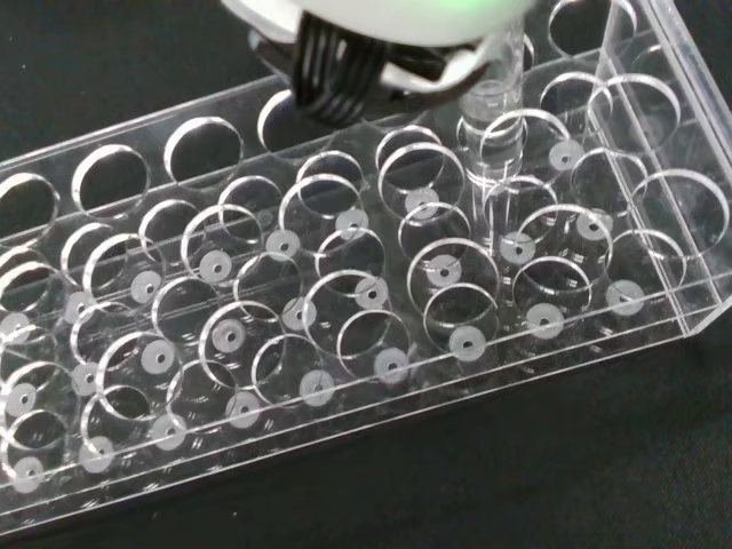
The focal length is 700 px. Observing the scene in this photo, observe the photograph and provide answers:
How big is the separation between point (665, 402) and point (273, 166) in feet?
0.433

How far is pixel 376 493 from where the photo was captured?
20.2cm

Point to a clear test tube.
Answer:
[491,126]

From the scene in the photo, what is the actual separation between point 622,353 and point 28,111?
0.773 ft

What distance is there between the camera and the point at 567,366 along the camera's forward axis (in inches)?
8.05

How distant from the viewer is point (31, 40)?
29.0 centimetres

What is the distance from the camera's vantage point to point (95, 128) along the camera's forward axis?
26.7 centimetres

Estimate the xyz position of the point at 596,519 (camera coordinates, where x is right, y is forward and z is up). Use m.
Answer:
(0.061, 0.189, -0.066)

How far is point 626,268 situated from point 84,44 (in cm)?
22.4

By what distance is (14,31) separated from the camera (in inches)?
11.55

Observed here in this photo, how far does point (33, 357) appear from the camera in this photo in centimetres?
22.7

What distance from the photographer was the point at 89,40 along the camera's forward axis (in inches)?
11.16

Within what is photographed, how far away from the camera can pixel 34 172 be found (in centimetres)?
17.1

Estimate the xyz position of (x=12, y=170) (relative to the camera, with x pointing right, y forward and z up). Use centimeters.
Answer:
(-8.6, 17.0, 2.5)

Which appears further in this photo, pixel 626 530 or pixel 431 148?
pixel 431 148

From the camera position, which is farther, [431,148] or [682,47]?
[431,148]

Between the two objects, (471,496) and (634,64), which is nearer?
(634,64)

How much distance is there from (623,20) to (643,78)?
0.015 metres
